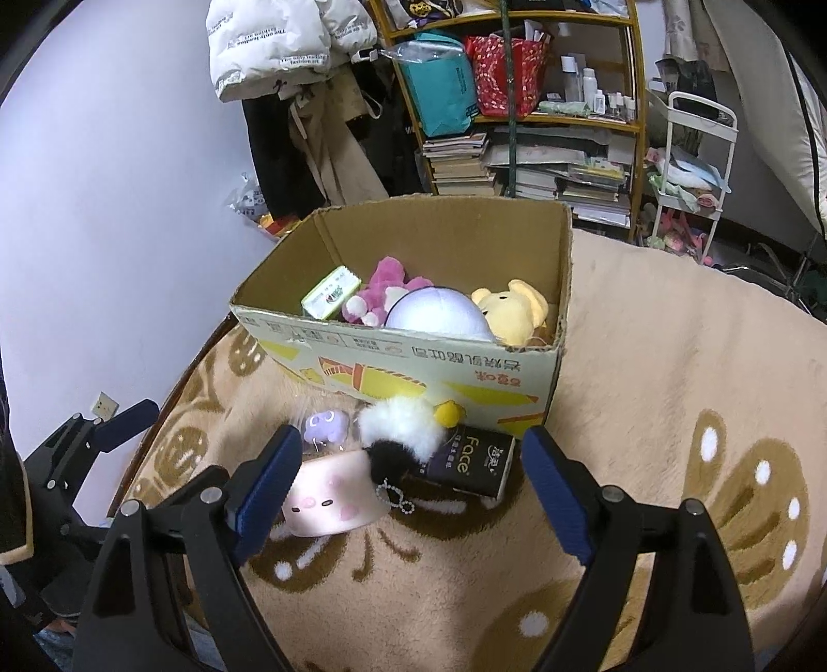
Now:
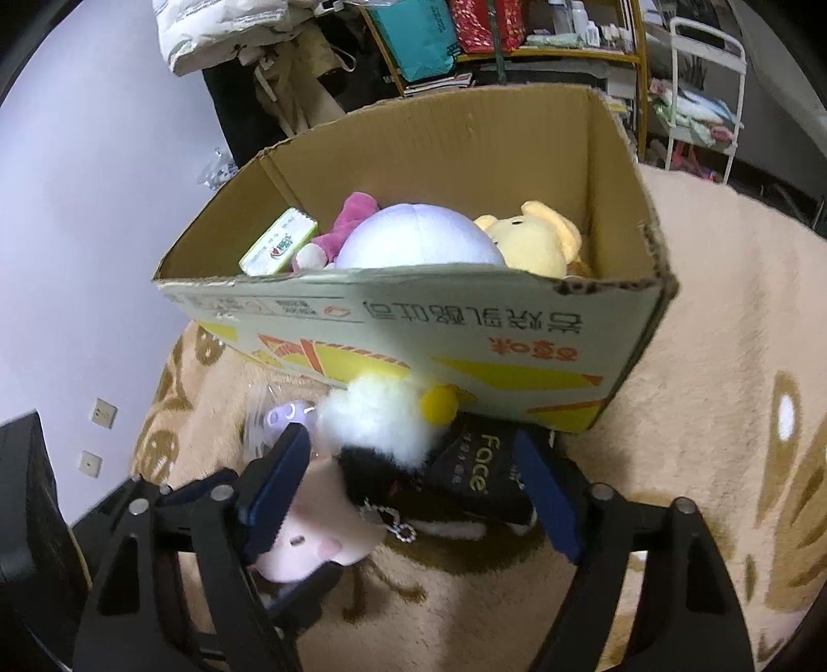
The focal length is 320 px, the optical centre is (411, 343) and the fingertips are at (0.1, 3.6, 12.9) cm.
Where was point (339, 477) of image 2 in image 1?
[365, 463]
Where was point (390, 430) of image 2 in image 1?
[416, 432]
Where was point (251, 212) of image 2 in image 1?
[304, 261]
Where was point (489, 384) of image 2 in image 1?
[473, 401]
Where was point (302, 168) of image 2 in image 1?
[346, 232]
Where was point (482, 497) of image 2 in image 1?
[466, 481]
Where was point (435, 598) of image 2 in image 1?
[427, 558]
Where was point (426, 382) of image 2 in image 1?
[436, 398]
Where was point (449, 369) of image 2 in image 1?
[451, 389]
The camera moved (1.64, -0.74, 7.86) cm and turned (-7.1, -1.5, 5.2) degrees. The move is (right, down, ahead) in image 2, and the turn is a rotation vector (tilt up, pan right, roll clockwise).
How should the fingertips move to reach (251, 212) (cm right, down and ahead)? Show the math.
Match in image 1: (304, 261)
Lens distortion: too large to triangulate
Estimated depth ≈ 21.3 cm
Right of the camera ≈ -12.5 cm
Down from the camera ≈ -10.2 cm
Offset = (right, down, depth) - fingertips = (-12.5, -10.2, 21.3) - (0.1, 3.6, 12.9) = (-12.6, -13.8, 8.4) cm
Between the fingers? no
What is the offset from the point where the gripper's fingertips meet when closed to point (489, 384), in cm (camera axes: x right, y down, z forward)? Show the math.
Match in image 1: (473, 401)
Lens distortion: small
Corrected for the turn = (473, 401) rotated by (7.1, 1.5, -5.2) degrees = (484, 355)
Parallax in y = 355 - 384 = -29 px
Pixels from centre = 355 - 343 = 12 px
Depth = (focal length × move down - pixels from centre × move ahead) / parallax = (320 × (-0.74) - 12 × 7.86) / (-29) = (-236.8 - 94.32) / (-29) = -331.12 / (-29) = 11.4 cm
Right of the camera = (x - centre x) × depth / focal length = (489 - 411) × 11.4 / 320 = 2.8 cm
Down from the camera = (y - centre y) × depth / focal length = (384 - 343) × 11.4 / 320 = 1.5 cm
Offset = (right, down, depth) - fingertips = (2.8, 1.5, 11.4) - (0.1, 3.6, 12.9) = (2.7, -2.1, -1.5) cm
Between the fingers? no
